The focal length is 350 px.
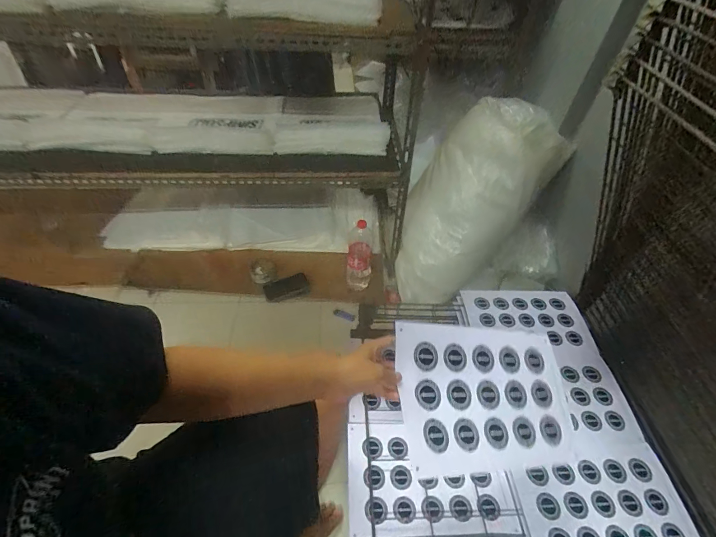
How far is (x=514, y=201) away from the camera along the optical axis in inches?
45.41

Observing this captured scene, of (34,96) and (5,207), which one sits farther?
(5,207)

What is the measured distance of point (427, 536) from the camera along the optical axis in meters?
0.659

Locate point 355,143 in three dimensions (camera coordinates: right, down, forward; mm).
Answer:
(-7, -406, 1150)

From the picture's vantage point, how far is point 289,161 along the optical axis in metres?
1.169

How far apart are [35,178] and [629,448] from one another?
65.60 inches

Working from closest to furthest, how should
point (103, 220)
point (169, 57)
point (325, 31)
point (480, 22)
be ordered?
point (325, 31), point (480, 22), point (103, 220), point (169, 57)

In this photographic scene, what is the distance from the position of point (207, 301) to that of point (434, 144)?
1.131 metres

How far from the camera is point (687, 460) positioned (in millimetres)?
778

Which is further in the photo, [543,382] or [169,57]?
[169,57]

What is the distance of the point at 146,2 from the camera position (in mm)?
802

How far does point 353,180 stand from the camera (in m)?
1.096

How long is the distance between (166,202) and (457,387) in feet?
4.884

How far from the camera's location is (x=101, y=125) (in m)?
1.041

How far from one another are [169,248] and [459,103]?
4.708ft

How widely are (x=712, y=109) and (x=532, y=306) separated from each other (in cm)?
57.2

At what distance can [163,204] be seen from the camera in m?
1.548

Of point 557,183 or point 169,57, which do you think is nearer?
point 557,183

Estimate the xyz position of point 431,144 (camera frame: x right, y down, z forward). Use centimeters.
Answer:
(32.0, -54.0, 153.2)

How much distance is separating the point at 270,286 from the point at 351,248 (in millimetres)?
350

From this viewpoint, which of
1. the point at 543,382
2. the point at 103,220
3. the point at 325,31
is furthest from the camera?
the point at 103,220

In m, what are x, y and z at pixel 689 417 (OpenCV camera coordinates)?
(0.735, 0.331, 0.783)

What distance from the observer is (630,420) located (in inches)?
32.48
